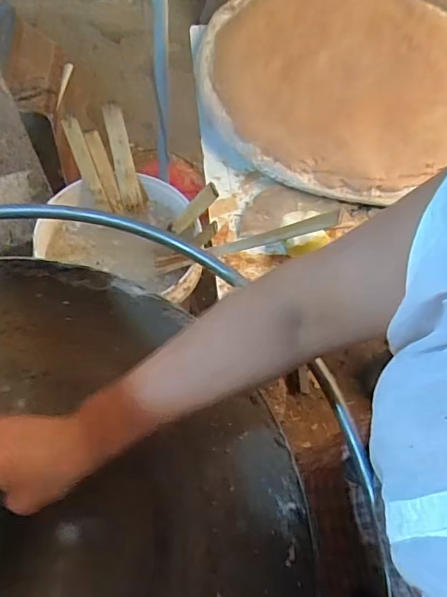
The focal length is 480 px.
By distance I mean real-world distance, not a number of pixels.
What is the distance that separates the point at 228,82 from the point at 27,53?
60.7cm

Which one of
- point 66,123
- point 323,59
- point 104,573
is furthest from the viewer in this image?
point 323,59

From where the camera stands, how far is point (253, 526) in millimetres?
469

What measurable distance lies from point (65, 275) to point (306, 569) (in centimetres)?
40.9

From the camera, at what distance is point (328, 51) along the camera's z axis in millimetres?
1032

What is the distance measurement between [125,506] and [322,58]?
3.121 ft

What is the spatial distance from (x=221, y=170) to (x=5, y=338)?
1.799ft

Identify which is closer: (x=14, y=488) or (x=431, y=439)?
(x=431, y=439)

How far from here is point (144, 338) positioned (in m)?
0.55

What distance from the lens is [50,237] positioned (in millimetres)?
846

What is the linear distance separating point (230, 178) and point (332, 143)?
20.7cm

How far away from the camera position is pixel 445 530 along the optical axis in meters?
0.29

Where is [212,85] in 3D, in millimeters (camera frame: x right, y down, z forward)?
(-21, -425, 958)

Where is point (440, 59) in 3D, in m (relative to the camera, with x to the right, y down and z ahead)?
(0.471, -0.519, 1.048)

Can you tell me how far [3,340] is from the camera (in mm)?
524

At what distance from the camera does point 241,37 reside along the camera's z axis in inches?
40.83

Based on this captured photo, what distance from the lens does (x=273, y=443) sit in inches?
19.84

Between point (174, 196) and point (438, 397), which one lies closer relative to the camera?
point (438, 397)

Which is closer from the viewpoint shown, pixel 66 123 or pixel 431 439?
pixel 431 439

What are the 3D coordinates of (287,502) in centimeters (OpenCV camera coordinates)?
(6.4, 20.5, 48.2)

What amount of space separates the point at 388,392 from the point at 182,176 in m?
1.45

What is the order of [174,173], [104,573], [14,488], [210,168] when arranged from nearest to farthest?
1. [14,488]
2. [104,573]
3. [210,168]
4. [174,173]

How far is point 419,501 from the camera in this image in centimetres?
31.2
